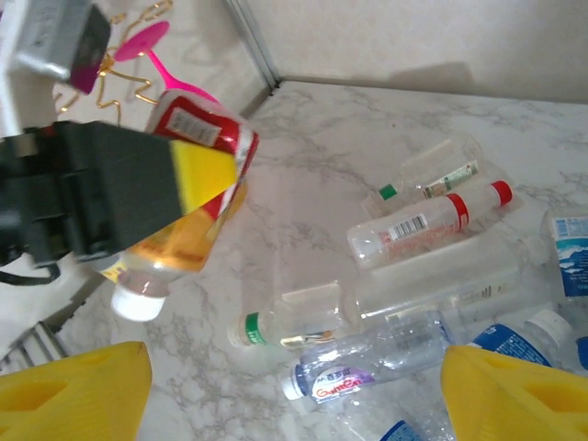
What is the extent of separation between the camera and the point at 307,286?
0.497 meters

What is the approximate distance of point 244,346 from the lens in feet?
1.566

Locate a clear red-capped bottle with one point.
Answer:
(427, 225)

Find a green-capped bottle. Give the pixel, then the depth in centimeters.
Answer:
(427,170), 46.9 centimeters

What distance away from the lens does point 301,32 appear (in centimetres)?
73.5

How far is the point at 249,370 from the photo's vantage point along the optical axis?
45.5 centimetres

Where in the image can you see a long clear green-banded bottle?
(294,326)

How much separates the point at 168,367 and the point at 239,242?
0.213m

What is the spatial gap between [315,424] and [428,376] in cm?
13.1

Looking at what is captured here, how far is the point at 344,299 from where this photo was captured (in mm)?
407

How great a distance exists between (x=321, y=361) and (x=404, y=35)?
1.761ft

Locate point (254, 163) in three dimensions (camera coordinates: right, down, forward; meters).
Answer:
(-0.078, -0.117, 0.710)

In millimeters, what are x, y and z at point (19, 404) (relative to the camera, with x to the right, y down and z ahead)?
(-53, 35, 70)

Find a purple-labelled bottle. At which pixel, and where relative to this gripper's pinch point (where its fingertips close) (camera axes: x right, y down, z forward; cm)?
(367, 367), offset (7.3, 10.8, 26.6)

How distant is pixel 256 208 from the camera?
630 mm

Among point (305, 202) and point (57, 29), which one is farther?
point (305, 202)

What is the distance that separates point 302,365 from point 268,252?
21.1 centimetres

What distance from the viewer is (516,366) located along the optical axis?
0.077 meters

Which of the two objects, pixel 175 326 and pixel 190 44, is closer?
pixel 175 326

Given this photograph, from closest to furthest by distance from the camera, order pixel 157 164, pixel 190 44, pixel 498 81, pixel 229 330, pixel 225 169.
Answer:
1. pixel 157 164
2. pixel 225 169
3. pixel 229 330
4. pixel 498 81
5. pixel 190 44

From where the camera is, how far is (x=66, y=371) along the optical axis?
7.3 centimetres
